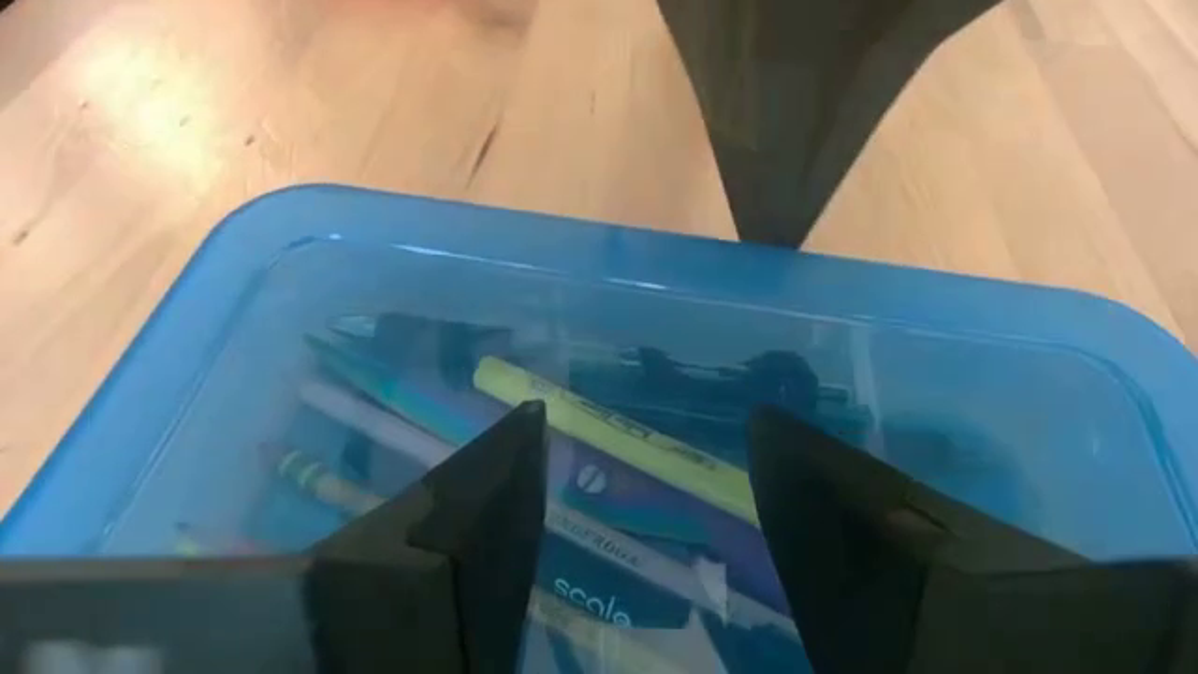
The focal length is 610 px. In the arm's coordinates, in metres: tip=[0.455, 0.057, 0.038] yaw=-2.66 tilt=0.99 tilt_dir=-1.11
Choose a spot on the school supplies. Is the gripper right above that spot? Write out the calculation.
School supplies: at (599, 440)
Going straight down, the gripper lands at: (640, 513)
Offset right in the picture ≈ -0.009 m
Offset up in the picture ≈ 0.017 m
Picture right, in the arm's axes = (cos(yaw), sin(yaw)) = (cos(-2.66), sin(-2.66)) = (-0.886, -0.463)
Picture up, in the arm's axes = (-sin(yaw), cos(yaw)) = (0.463, -0.886)
Move = offset right × picture right + offset up × picture up = -0.009 × (-0.886, -0.463) + 0.017 × (0.463, -0.886) = (0.016, -0.011) m
Target = tip + move = (0.455, 0.057) + (0.016, -0.011) = (0.471, 0.046) m
Distance to move = √(0.016² + (-0.011)²) = 0.019 m
Lined up (within 0.02 m)? 0.019 < 0.02, so yes
